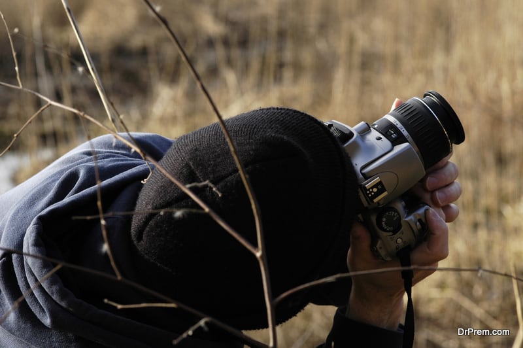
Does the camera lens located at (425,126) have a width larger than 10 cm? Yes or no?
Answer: no
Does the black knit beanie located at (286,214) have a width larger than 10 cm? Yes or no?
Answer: yes
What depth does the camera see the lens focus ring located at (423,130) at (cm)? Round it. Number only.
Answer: 94
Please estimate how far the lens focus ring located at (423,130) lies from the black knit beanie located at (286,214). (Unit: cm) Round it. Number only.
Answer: 19
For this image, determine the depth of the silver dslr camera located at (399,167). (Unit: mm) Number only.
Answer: 919
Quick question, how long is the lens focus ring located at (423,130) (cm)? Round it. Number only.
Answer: 7
